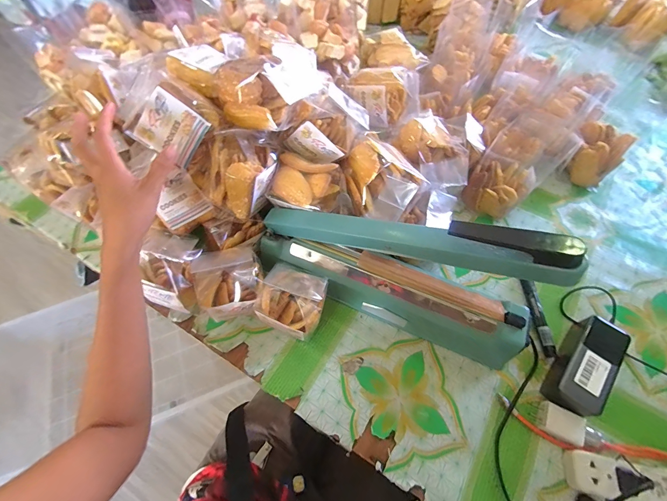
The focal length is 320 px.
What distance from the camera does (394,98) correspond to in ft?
1.825

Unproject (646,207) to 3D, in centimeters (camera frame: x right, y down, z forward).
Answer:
(58.3, -8.0, 59.1)

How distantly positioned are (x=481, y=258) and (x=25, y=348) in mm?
1252

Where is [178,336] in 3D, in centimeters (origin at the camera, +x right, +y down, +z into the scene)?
(-53.7, 29.5, 111.2)

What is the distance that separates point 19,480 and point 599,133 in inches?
34.21

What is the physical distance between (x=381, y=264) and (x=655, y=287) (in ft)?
1.515

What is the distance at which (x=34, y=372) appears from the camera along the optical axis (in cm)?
95.5

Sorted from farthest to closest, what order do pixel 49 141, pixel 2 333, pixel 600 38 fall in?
pixel 2 333, pixel 600 38, pixel 49 141

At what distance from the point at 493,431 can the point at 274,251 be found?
0.389 m

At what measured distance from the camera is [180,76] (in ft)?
1.436

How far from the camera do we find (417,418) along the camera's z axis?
1.424 ft

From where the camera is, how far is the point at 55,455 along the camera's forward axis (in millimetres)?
285

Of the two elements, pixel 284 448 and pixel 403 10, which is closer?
pixel 284 448

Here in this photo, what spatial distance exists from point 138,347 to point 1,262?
5.570 feet

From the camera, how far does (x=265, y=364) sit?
0.465 meters

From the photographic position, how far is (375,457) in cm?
41.0

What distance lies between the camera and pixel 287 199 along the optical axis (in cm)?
44.0

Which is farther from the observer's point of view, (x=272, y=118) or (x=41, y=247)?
(x=41, y=247)

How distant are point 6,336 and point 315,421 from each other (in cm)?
103.3

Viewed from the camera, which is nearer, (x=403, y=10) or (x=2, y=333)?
(x=403, y=10)

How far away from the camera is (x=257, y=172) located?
0.421 meters

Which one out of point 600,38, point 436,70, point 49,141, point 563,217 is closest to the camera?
point 49,141

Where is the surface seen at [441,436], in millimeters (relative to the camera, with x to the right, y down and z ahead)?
(142, 244, 425)
